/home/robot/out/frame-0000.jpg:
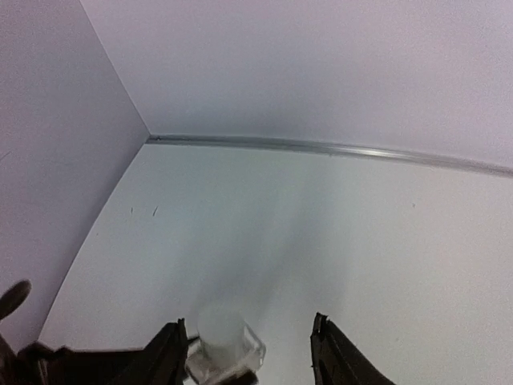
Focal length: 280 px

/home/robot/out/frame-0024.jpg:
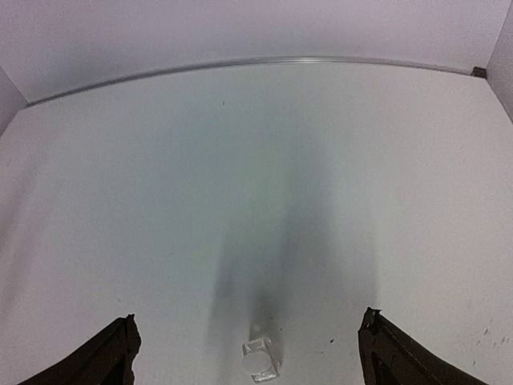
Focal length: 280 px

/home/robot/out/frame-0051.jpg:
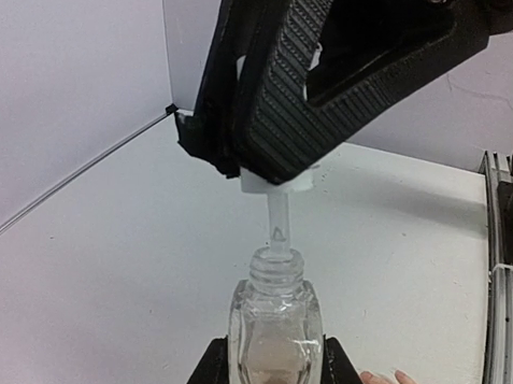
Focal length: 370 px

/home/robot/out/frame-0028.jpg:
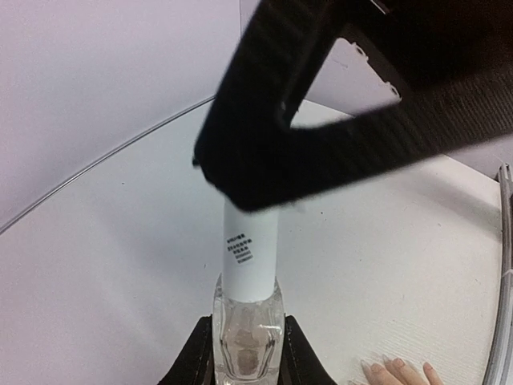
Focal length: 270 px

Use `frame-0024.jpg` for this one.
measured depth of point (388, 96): 336 mm.
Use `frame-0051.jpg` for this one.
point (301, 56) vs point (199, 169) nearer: Point (301, 56).
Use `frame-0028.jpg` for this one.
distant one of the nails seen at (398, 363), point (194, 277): Point (194, 277).
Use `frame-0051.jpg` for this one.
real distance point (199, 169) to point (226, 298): 293 mm.
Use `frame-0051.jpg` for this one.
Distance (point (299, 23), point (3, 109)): 640 mm.
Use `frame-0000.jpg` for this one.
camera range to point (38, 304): 423 mm.
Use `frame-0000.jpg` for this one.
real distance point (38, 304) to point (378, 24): 808 mm.
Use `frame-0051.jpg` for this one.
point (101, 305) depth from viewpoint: 412 mm.
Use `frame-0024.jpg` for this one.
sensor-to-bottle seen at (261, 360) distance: 203 mm.
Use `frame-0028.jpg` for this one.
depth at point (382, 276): 302 mm.
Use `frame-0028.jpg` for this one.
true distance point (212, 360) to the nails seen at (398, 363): 250 mm.
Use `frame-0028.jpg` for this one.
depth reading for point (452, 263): 302 mm.
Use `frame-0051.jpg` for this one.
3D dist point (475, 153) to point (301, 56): 709 mm.
